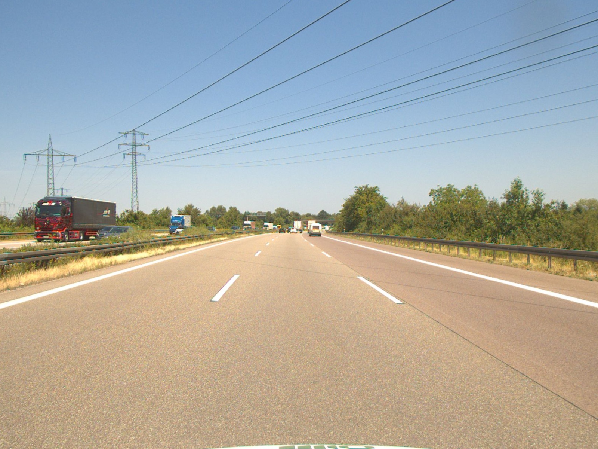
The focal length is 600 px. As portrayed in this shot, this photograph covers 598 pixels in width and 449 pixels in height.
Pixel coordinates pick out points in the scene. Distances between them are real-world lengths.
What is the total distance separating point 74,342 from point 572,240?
82.3 feet

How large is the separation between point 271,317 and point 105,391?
15.7 feet

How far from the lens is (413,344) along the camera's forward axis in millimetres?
7983

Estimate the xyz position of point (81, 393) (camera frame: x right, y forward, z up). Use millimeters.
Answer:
(-1988, 5512, -1468)

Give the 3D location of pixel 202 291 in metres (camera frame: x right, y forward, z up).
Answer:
(-2.27, 14.12, -1.49)

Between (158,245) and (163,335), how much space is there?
29.2 metres

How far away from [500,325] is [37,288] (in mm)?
10915

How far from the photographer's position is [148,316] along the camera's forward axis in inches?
398

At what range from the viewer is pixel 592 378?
6189 millimetres

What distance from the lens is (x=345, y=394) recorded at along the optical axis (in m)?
5.62

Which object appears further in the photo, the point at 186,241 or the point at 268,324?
the point at 186,241

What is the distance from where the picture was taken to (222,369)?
6494 millimetres

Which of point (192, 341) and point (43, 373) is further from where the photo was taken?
point (192, 341)

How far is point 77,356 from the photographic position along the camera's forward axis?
6997 mm

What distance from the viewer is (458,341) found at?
318 inches

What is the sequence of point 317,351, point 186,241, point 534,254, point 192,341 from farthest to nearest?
point 186,241
point 534,254
point 192,341
point 317,351

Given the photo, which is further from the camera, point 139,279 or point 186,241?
point 186,241

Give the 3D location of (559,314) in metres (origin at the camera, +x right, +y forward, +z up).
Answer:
(4.61, 10.72, -1.51)

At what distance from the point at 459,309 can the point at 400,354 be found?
4333mm

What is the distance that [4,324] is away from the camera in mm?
9221

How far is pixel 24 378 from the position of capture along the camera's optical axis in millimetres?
6064

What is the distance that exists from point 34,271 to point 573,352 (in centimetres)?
1585

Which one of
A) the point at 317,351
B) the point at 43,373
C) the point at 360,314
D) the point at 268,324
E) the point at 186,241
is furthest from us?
the point at 186,241
